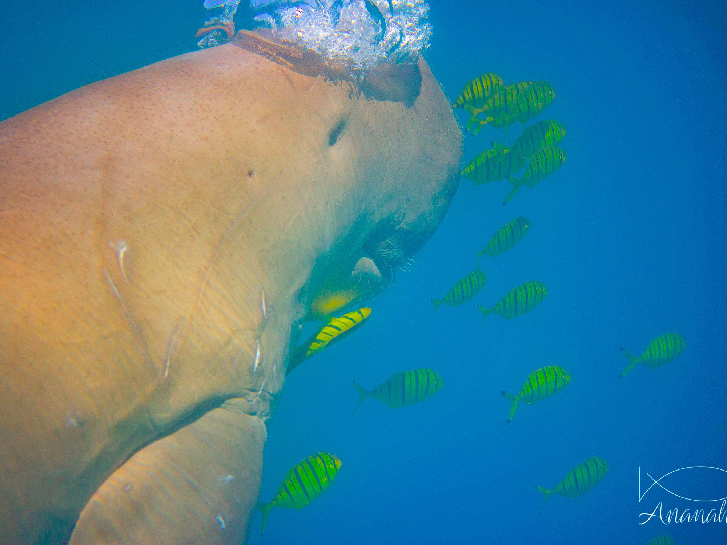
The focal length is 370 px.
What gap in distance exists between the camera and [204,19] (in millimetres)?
7924

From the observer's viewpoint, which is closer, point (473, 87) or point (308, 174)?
point (308, 174)

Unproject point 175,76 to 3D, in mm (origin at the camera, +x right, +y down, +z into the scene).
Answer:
(-838, -871, 1598)

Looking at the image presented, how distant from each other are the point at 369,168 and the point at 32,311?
1800mm

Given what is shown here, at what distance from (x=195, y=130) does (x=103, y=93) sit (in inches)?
15.2

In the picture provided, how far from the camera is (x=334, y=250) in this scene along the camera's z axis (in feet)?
6.92

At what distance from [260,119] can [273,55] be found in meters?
0.70

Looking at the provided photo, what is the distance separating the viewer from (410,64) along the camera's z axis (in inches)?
118

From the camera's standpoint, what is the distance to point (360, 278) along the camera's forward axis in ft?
9.50

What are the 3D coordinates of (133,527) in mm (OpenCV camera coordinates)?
(-720, 798, 1116)

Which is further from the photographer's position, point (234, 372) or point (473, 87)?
point (473, 87)

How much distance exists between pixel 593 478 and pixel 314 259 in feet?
21.1

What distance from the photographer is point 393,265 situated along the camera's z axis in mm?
3552

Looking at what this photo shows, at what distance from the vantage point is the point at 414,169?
9.31 feet

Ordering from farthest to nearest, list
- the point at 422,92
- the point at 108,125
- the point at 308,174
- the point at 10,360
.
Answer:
1. the point at 422,92
2. the point at 308,174
3. the point at 108,125
4. the point at 10,360

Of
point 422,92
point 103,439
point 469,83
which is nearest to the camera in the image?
point 103,439

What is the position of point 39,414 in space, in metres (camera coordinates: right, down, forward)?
(-0.83, 0.36, 0.90)

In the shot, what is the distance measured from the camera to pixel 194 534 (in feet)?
4.07

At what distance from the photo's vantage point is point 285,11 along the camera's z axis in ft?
11.1

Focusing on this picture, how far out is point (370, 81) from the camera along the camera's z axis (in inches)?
97.9

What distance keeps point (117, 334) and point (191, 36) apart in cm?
1040

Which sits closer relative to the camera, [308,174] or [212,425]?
[212,425]

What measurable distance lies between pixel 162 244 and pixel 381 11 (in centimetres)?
338
